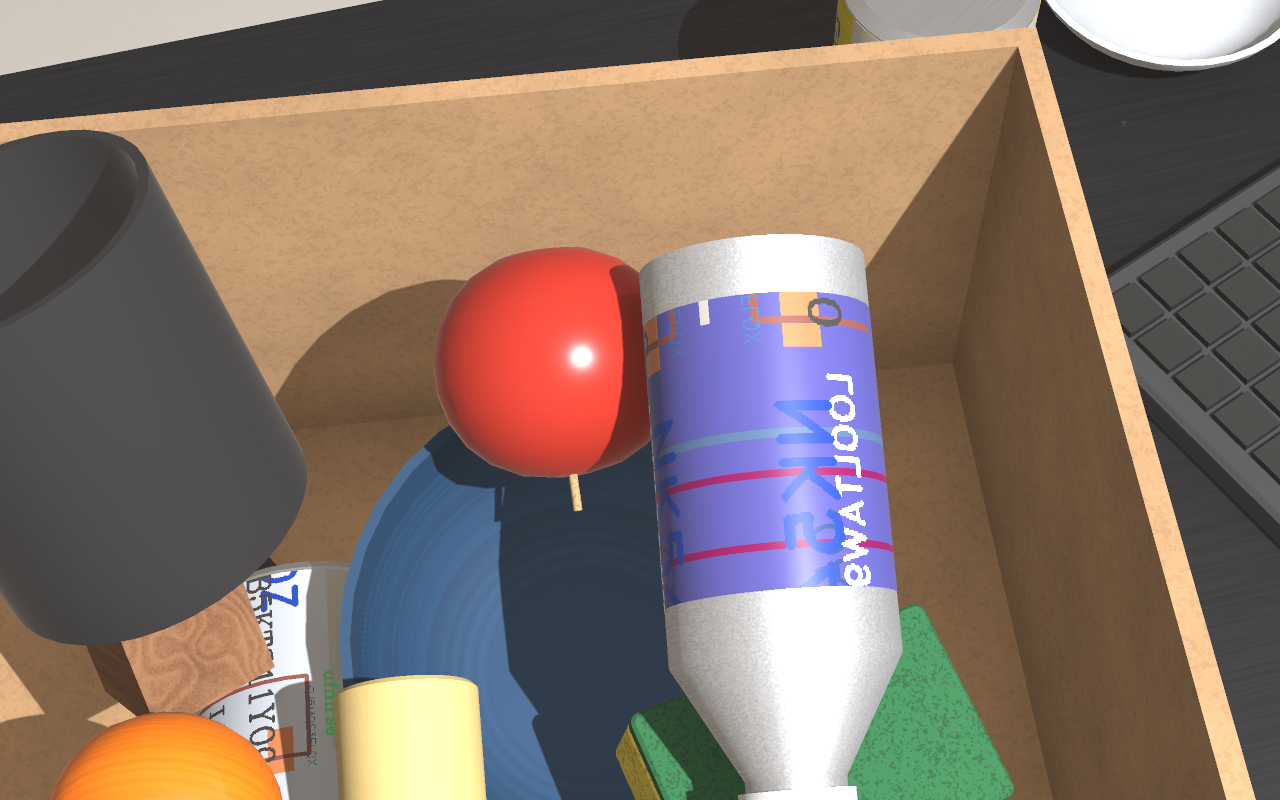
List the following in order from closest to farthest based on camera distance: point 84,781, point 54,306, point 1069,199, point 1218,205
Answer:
point 54,306 < point 84,781 < point 1069,199 < point 1218,205

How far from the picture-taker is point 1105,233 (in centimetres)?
79.2

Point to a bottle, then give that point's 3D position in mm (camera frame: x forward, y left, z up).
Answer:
(772, 503), at (526, -33, -25)

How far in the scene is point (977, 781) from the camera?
1.902 feet

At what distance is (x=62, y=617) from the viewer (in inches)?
22.09

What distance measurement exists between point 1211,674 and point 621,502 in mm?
211

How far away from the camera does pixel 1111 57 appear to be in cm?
83.8

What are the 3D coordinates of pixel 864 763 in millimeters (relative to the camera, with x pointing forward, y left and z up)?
(577, -61, -98)

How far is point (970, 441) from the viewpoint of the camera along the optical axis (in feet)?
2.432

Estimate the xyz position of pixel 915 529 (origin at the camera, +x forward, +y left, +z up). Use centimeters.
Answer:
(72.3, -9.3, -4.4)

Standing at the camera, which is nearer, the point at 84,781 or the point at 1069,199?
the point at 84,781

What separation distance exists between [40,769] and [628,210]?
25.8cm

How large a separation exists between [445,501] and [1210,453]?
268 millimetres

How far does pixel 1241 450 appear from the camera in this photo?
28.57 inches

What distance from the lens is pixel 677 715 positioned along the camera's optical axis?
575mm

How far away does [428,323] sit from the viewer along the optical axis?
2.301ft

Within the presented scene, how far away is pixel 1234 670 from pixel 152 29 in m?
1.400

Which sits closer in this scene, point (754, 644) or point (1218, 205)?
point (754, 644)
